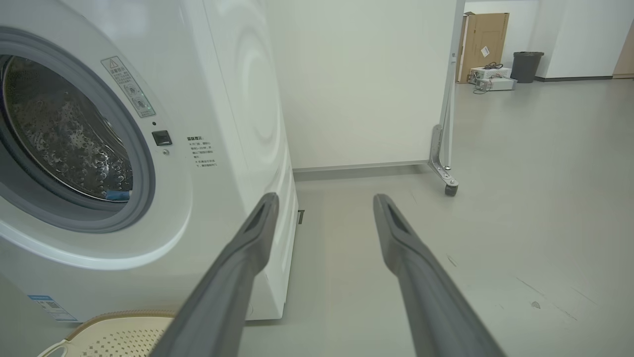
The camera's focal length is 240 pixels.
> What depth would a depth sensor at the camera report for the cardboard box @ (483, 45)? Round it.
94 inches
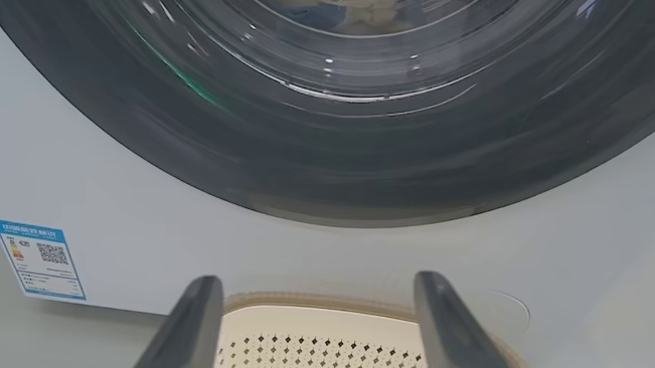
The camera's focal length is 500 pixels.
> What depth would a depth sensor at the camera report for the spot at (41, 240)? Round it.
16 inches
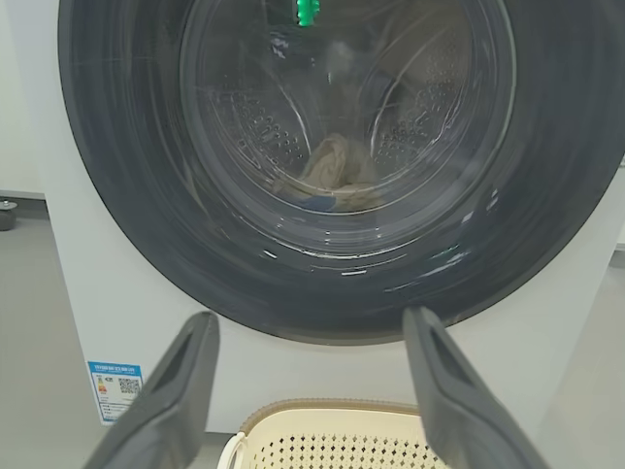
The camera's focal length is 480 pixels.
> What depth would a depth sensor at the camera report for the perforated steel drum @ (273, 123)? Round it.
17 inches
